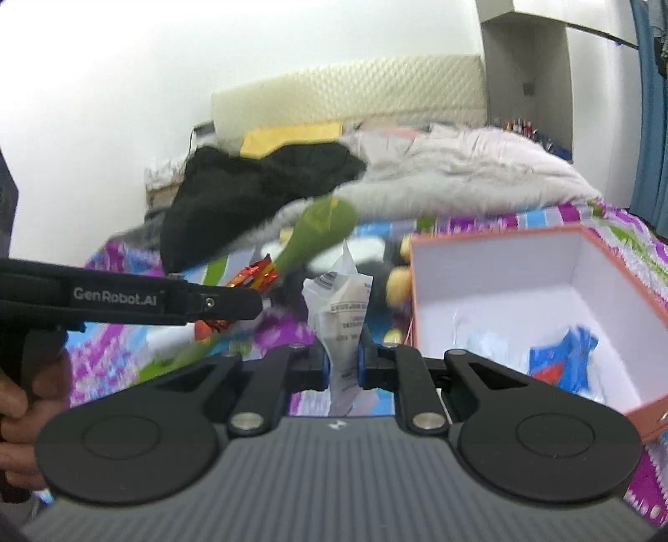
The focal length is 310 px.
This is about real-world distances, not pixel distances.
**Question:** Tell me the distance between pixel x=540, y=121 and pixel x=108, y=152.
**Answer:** 2.75 m

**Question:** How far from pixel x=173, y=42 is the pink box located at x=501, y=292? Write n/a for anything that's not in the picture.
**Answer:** 2.49 m

